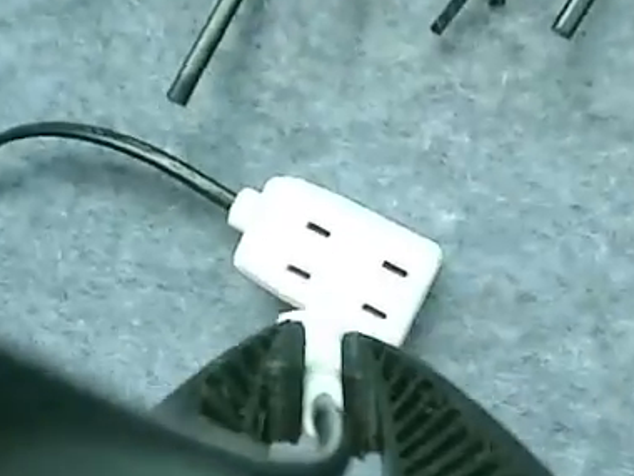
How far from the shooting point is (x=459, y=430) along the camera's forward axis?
0.338ft

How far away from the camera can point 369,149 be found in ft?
0.662

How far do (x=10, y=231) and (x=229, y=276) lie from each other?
0.073 m

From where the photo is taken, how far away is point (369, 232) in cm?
18.7

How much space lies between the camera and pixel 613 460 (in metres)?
0.197

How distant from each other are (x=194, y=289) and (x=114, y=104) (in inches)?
2.30

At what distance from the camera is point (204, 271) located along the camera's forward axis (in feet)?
0.734

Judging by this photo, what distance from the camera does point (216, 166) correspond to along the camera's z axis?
0.710 ft

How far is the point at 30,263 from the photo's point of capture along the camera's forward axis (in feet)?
0.791

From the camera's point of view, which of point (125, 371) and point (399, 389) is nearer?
point (399, 389)

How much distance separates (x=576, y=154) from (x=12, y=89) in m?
0.164

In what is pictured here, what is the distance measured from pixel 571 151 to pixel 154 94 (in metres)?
0.117

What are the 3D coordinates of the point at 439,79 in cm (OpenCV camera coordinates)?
(3.2, -4.1, 19.2)

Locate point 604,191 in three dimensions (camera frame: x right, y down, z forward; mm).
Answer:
(73, -12, 185)

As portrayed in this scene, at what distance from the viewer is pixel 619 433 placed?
19.5 centimetres

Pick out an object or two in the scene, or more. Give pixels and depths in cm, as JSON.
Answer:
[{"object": "white plug", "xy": [321, 400], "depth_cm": 12.1}, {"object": "white outlet block", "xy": [334, 264], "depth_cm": 19.0}]

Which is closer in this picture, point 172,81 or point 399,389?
point 399,389

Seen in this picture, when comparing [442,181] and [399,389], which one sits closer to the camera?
[399,389]
